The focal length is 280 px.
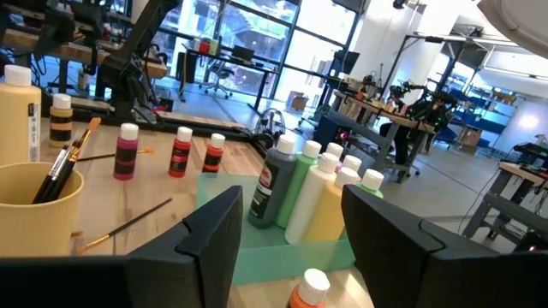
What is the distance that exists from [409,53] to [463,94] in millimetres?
1454

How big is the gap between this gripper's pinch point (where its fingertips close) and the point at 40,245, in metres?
0.294

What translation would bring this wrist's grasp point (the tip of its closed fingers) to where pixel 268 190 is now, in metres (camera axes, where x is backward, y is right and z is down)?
(-0.347, -0.017, 0.046)

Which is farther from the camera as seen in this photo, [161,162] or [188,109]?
[188,109]

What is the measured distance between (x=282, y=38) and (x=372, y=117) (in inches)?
87.90

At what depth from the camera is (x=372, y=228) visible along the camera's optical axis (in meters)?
0.084

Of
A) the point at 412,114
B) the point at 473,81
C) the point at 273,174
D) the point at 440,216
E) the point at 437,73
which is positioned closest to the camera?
the point at 273,174

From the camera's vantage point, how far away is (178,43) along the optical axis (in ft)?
14.039

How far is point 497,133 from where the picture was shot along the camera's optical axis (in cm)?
513.2

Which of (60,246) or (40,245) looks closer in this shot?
(40,245)

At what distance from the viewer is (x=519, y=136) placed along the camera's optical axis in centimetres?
495.4

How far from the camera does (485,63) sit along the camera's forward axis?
5.022 m

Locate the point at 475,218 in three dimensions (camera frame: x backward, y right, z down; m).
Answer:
(-2.532, 1.871, 0.623)

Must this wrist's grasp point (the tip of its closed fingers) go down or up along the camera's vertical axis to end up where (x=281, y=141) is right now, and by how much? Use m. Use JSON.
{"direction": "up", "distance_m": 0.034}

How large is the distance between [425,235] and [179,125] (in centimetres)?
77.8

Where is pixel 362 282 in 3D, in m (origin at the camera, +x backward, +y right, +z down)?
(-0.434, 0.142, 0.207)

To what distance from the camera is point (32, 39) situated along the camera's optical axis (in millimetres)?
1327

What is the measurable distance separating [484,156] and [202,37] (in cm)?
555.5

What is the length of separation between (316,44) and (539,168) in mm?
3712

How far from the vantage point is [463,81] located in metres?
5.160

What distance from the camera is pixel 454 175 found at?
4.717m

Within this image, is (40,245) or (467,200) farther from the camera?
(467,200)

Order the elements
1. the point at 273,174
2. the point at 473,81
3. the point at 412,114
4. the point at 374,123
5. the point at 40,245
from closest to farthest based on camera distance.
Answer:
the point at 40,245 < the point at 273,174 < the point at 412,114 < the point at 374,123 < the point at 473,81

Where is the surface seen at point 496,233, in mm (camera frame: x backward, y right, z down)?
(-2881, 2345, 871)

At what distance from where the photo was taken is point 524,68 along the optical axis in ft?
15.594

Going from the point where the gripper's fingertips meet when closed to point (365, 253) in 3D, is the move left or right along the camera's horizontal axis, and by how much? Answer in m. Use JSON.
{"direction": "right", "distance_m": 0.019}

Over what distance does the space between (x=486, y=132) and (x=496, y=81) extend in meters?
0.924
